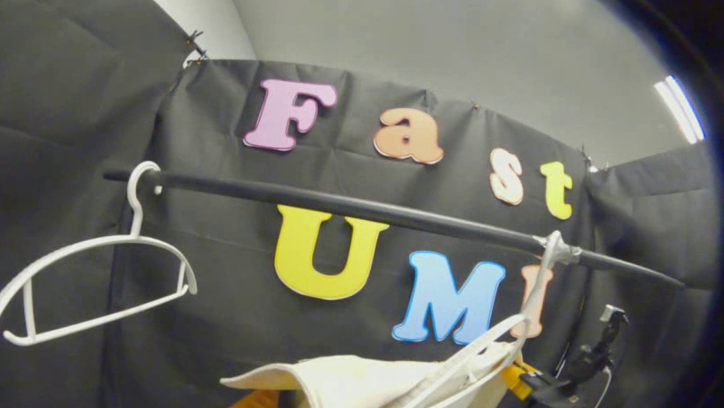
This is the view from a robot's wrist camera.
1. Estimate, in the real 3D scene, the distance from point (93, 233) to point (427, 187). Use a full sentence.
The segment joining point (93, 233) and point (427, 187) has a length of 1082 millimetres.
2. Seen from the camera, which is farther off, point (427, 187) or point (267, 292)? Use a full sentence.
In terms of distance to the camera, between point (427, 187) and point (267, 292) the larger belongs to point (427, 187).
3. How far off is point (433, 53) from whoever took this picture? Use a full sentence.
Point (433, 53) is at a depth of 1843 millimetres.
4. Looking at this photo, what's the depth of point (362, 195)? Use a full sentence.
Judging by eye, point (362, 195) is 907 millimetres from the camera.
